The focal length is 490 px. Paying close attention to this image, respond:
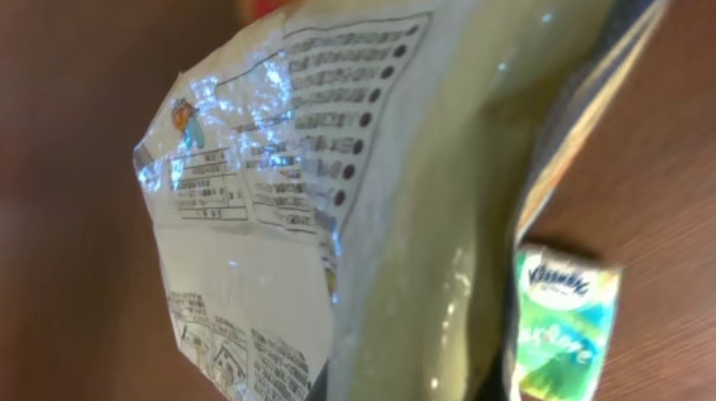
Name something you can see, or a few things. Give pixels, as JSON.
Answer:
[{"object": "pouch", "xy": [343, 202]}]

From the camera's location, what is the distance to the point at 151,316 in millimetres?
376

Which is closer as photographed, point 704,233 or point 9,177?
point 704,233

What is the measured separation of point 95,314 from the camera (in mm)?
397

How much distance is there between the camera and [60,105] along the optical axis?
40.2 cm

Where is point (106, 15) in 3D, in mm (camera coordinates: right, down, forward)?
(-195, -144, 381)

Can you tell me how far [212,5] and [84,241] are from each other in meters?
0.215

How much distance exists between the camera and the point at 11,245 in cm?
43.1

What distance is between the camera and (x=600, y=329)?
25.3cm

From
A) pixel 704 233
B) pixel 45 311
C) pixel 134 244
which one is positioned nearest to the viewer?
pixel 704 233

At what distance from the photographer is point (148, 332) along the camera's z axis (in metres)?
0.378

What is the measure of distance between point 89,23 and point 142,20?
2.09 inches

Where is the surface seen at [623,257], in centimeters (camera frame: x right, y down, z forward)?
(14.2, 3.0, 25.5)

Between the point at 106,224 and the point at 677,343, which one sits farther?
the point at 106,224

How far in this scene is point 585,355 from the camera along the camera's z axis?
0.255m

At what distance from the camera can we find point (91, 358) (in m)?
0.401

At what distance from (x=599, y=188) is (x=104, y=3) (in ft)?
1.241

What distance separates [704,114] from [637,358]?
131 millimetres
